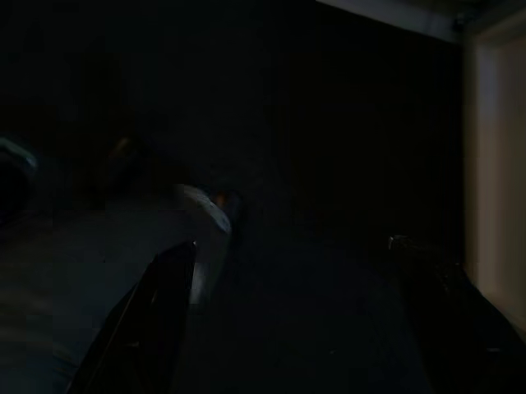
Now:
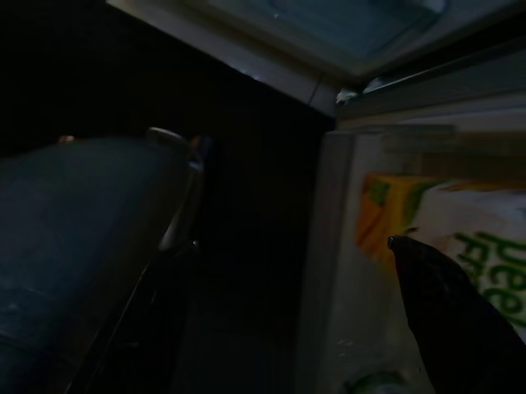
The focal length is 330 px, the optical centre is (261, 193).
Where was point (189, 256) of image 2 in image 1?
on the gripper
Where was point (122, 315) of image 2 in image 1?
on the gripper
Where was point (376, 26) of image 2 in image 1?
out of view
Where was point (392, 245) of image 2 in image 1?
on the gripper
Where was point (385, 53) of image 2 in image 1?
out of view
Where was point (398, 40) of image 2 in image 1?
out of view
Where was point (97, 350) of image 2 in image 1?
on the gripper
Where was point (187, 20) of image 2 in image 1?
out of view
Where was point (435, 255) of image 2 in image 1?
on the gripper
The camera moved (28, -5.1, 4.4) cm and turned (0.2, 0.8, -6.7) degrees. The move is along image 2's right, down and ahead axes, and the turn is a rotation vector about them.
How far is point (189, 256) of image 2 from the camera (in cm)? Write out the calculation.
In image 1: it moves with the camera, so can't triangulate
Estimated depth ≈ 9.9 cm
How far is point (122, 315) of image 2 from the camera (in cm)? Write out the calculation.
In image 1: it moves with the camera, so can't triangulate
Estimated depth ≈ 7.2 cm
